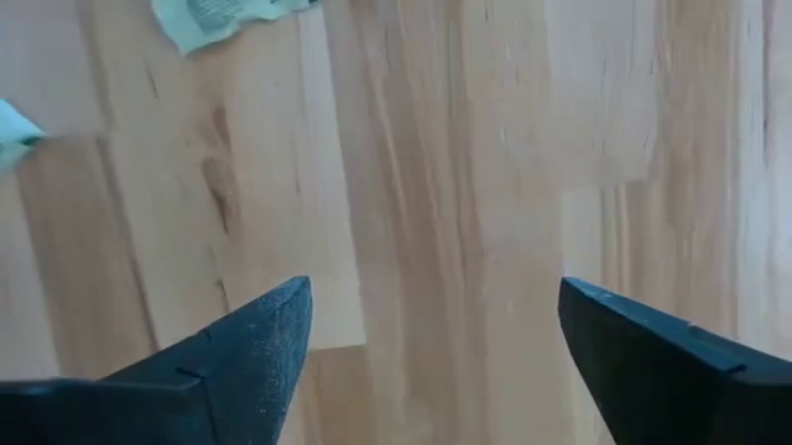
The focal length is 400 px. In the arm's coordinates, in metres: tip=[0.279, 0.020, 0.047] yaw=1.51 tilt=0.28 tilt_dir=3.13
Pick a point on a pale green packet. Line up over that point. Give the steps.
Pale green packet: at (199, 22)
Spot straight below the gripper: (428, 256)
Offset right in the image ≈ -0.089 m
Offset up in the image ≈ 0.092 m
Image right, in the arm's axes = (cos(yaw), sin(yaw)) = (cos(1.51), sin(1.51)) = (0.061, 0.998)
Image up, in the arm's axes = (-sin(yaw), cos(yaw)) = (-0.998, 0.061)
Move = offset right × image right + offset up × image up = -0.089 × (0.061, 0.998) + 0.092 × (-0.998, 0.061) = (-0.097, -0.083) m
Goal = tip + move = (0.279, 0.020) + (-0.097, -0.083) = (0.182, -0.063) m
Distance to move = √((-0.097)² + (-0.083)²) = 0.128 m
Already lined up (within 0.02 m)? 0.128 ≥ 0.02, so no
